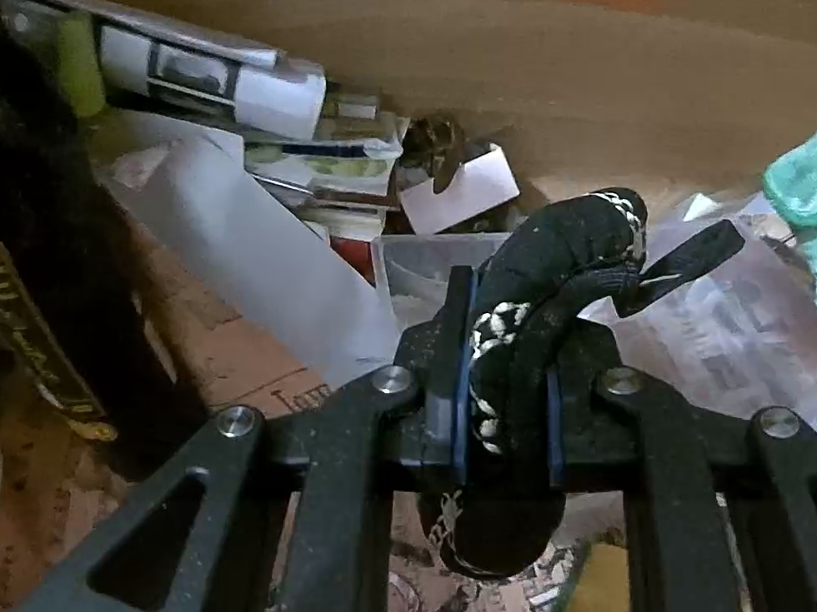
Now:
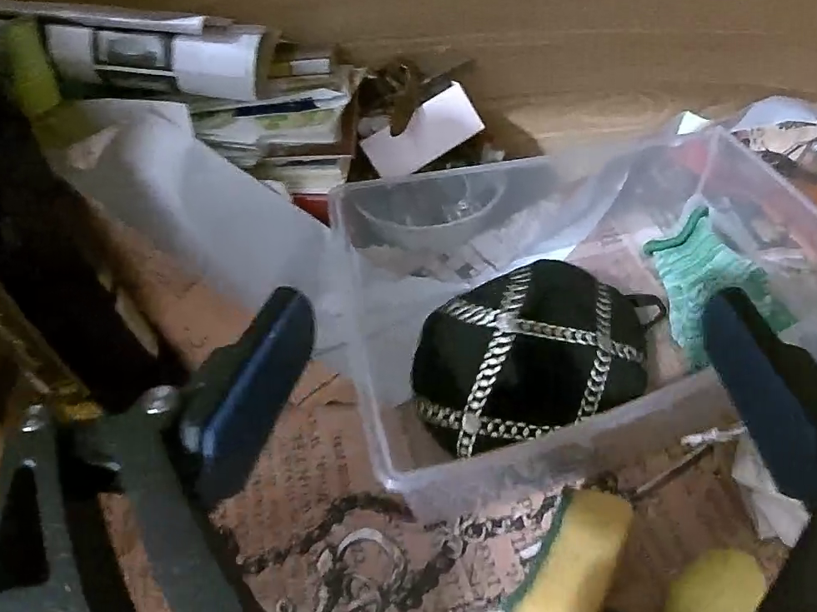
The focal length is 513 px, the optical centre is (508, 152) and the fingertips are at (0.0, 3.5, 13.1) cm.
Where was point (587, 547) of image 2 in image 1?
[601, 595]
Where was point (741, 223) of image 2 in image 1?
[741, 305]
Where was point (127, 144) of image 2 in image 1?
[177, 168]
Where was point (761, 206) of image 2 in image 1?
[760, 290]
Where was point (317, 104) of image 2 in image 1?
[367, 153]
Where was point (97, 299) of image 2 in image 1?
[128, 321]
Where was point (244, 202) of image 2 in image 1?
[288, 242]
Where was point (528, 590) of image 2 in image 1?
out of view
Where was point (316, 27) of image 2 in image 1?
[363, 69]
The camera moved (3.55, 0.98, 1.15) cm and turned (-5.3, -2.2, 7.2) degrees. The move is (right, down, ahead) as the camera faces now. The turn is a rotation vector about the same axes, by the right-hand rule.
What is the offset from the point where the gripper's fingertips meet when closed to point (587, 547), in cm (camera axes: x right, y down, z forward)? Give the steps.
Same point in image 1: (601, 595)
Lens distortion: too large to triangulate
Depth by eye ≈ 14.4 cm
Right of the camera ≈ 2.9 cm
Down from the camera ≈ 14.4 cm
Offset = (right, down, depth) - fingertips = (2.9, 14.4, 14.4) - (0.0, 3.5, 13.1) = (2.9, 10.9, 1.3) cm
Between the fingers? no
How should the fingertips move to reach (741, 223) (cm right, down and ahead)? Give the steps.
Same point in image 1: (741, 305)
Lens distortion: too large to triangulate
Depth by eye ≈ 31.8 cm
Right of the camera ≈ 15.7 cm
Down from the camera ≈ 4.8 cm
Offset = (right, down, depth) - fingertips = (15.7, 4.8, 31.8) - (0.0, 3.5, 13.1) = (15.7, 1.3, 18.7) cm
Between the fingers? no
